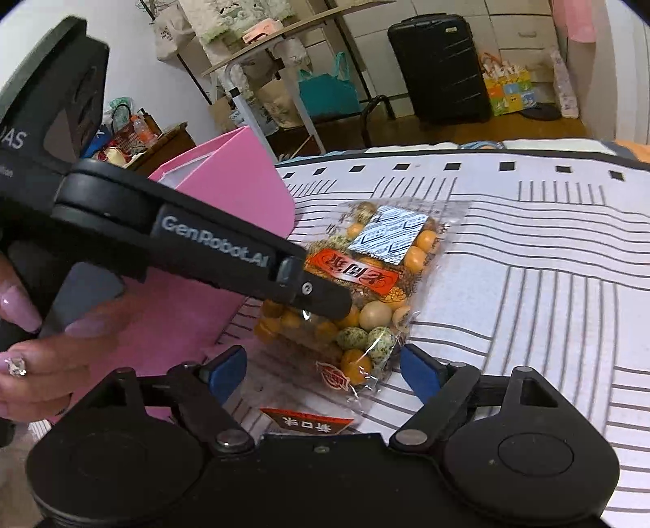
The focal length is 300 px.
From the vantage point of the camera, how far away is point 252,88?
1197 millimetres

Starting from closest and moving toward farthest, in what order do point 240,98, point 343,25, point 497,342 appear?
point 497,342, point 240,98, point 343,25

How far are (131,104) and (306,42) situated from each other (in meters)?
0.976

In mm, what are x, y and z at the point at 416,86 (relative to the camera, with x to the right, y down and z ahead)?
(424, -874, 1095)

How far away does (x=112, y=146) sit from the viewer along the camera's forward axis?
0.998m

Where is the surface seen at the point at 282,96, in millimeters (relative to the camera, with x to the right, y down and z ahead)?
(-183, -868, 1211)

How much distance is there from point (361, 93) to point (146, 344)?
1560 mm

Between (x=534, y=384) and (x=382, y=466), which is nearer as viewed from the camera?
(x=382, y=466)

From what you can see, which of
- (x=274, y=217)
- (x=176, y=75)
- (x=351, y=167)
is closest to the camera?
(x=274, y=217)

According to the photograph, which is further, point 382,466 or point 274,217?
point 274,217

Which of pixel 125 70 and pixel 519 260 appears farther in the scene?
pixel 125 70

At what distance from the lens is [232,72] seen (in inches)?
41.05

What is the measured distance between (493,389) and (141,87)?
185.4 cm

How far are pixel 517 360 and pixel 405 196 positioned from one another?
177 millimetres

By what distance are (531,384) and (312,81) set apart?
1.385 meters

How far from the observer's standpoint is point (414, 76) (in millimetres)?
1056

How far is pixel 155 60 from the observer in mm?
1176

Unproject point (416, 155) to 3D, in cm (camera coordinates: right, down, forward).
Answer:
(10.4, -14.0, 30.2)

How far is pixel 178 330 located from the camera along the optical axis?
18.1 centimetres

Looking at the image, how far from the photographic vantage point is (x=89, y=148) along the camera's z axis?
2.921 feet

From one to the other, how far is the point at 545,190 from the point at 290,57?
59.43 inches

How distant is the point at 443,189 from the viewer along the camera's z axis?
243 millimetres

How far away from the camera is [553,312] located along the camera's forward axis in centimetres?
13.1
